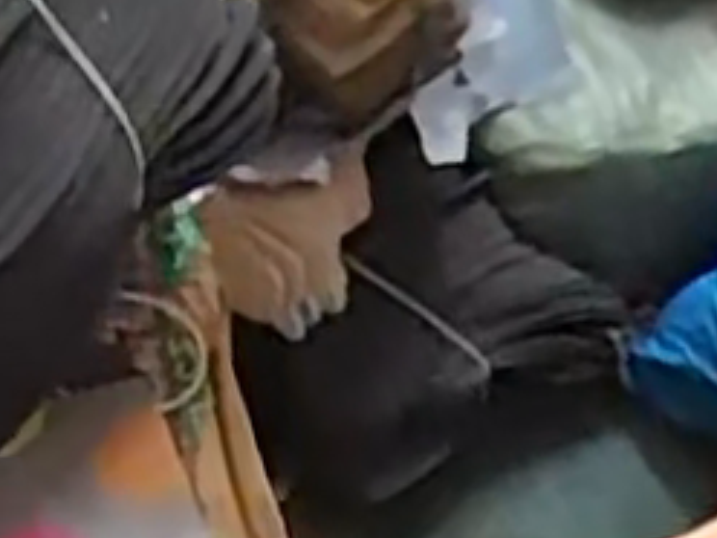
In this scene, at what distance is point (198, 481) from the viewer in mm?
767

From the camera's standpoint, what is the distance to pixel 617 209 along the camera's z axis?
63.89 inches

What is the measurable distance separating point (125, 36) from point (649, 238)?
99.4 cm

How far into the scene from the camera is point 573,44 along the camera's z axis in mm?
1670

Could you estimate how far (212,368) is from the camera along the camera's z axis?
811 millimetres

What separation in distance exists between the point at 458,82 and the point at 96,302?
794mm

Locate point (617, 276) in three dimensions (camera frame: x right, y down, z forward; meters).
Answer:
(0.221, 0.007, 1.648)

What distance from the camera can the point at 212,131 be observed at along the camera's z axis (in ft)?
2.48

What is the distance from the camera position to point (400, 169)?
145.7cm

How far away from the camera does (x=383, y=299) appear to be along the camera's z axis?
146.5 centimetres

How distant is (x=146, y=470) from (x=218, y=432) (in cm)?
3.6

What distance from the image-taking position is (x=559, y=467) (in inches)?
63.76

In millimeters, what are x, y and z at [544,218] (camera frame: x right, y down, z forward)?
(155, -42, 1593)

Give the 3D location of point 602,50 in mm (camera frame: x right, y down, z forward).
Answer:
(211, -191, 1671)

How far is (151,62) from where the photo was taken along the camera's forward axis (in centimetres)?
72.5
